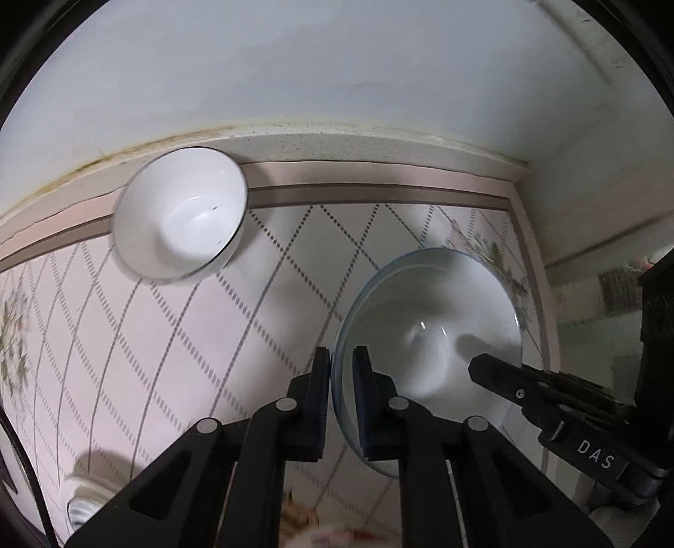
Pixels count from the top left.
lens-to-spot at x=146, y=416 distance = 0.16 metres.
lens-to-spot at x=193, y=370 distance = 0.18 metres.
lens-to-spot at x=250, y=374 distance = 0.19 metres.
